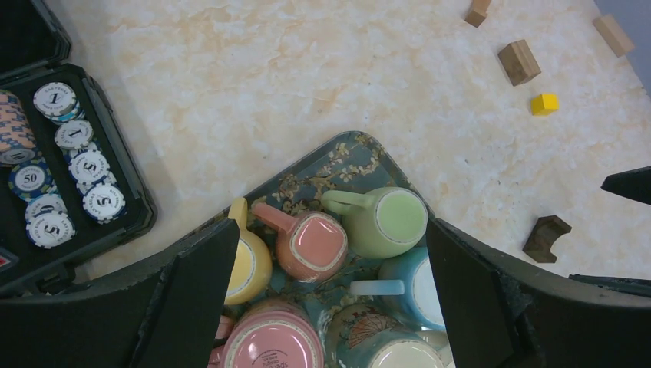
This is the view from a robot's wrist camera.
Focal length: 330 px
**Question:** Suppose the camera faces due south. Is the green mug near [385, 214] on the west or east side of the yellow mug near [252, 268]? Return JSON.
**Answer:** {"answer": "west"}

**Question:** If you rotated the image a full 360 degrees, which side of the yellow mug near [252, 268] would the blue mug near [405, 287] be on, left or right? Return JSON.
**Answer:** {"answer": "right"}

**Question:** To keep clear of the green mug near [385, 214], should the operator jog the gripper to the right or left, as seen in the camera image? Return JSON.
**Answer:** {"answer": "left"}

